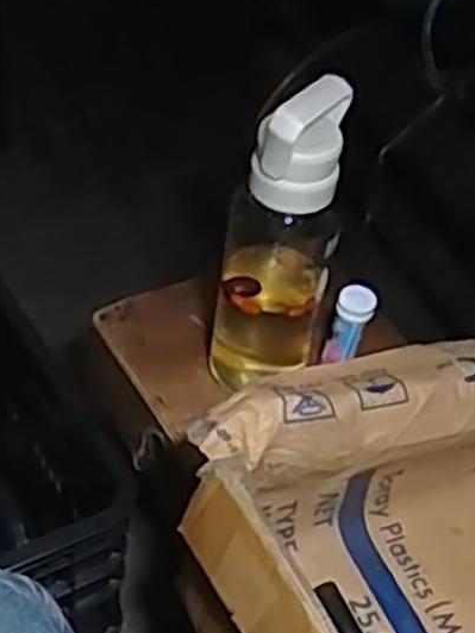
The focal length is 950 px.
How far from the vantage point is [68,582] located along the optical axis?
0.705 meters

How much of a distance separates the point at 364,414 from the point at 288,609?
6.90 inches

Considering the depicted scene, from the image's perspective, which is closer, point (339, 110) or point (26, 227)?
point (339, 110)

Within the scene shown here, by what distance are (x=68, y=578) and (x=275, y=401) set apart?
210 millimetres

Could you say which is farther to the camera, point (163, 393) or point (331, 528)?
point (163, 393)

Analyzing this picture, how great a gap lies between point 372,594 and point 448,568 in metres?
0.072

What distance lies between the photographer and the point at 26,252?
71.36 inches

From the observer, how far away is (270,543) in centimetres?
60.6

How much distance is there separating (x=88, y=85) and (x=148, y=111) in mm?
114

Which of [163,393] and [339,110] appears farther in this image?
[163,393]

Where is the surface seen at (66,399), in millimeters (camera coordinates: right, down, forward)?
(-183, 88, 1003)

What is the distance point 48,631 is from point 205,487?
0.186 metres

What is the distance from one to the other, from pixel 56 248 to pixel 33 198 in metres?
0.143

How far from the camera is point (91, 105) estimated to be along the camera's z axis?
5.538 ft

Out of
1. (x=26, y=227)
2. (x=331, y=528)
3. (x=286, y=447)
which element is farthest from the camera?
(x=26, y=227)

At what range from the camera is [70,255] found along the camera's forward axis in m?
1.872

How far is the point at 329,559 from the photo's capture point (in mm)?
746

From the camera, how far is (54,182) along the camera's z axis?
5.634 ft

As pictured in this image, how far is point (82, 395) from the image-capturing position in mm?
1002

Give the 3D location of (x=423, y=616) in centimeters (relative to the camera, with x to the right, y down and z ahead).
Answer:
(14.8, 23.8, 73.2)

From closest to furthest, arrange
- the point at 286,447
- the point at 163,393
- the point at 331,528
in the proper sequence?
the point at 286,447, the point at 331,528, the point at 163,393

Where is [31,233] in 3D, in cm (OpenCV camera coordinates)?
(-38.3, -15.1, 178.3)

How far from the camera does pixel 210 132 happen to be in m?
1.815
